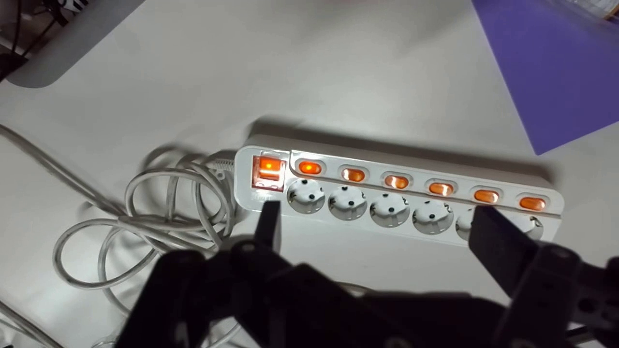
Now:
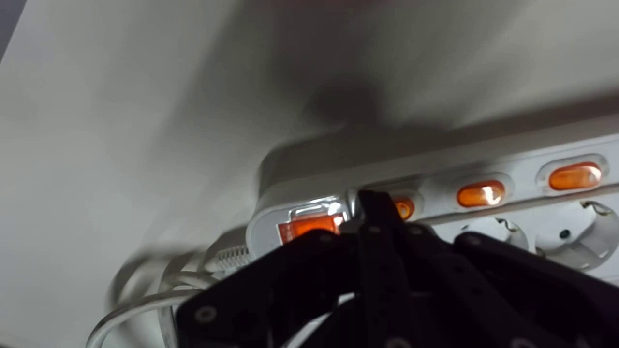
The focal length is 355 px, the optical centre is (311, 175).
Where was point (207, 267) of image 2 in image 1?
[207, 164]
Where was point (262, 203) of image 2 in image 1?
[248, 142]
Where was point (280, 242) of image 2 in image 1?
[251, 165]
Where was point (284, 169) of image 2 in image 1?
[265, 128]
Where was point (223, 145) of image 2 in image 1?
[237, 103]
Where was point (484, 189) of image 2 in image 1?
[355, 173]
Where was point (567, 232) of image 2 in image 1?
[392, 208]
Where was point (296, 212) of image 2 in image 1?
[263, 152]
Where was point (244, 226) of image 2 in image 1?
[235, 150]
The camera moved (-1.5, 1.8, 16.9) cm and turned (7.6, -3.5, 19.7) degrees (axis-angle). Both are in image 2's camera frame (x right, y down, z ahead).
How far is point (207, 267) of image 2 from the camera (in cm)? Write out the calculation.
Same point in image 1: (207, 164)
Lens distortion: small
Without the rotation = (207, 164) rotated by (-7.6, 3.5, -19.7) degrees = (239, 242)
Shift in x = 239 - 207 = 32 px
Pixels from centre = 239 - 311 = -72 px
Depth = (focal length × move right - pixels from centre × move ahead) / shift = (355 × (-1.5) - (-72) × 16.9) / 32 = (-532.5 - (-1216.8)) / 32 = 684.3 / 32 = 21.4 cm
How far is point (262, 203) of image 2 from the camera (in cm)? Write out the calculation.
Same point in image 1: (248, 142)
Lens distortion: small
Without the rotation = (248, 142) rotated by (-7.6, 3.5, -19.7) degrees = (270, 208)
Shift in x = 270 - 262 = 8 px, too small to triangulate
Depth by eye ≈ 18.4 cm
